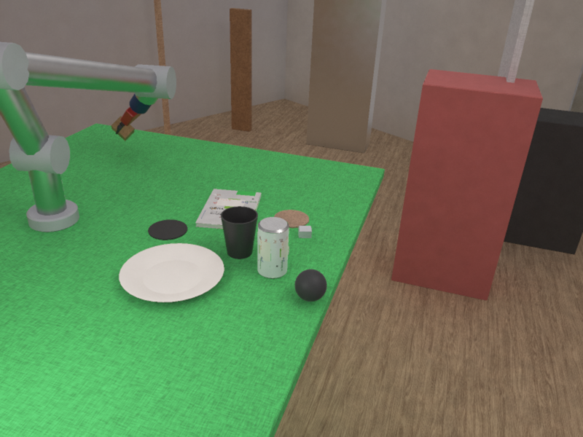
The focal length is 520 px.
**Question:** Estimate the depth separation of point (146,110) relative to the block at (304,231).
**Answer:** 0.293 m

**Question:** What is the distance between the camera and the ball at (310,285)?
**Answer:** 1.027 m

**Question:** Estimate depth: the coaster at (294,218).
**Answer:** 1.367 m

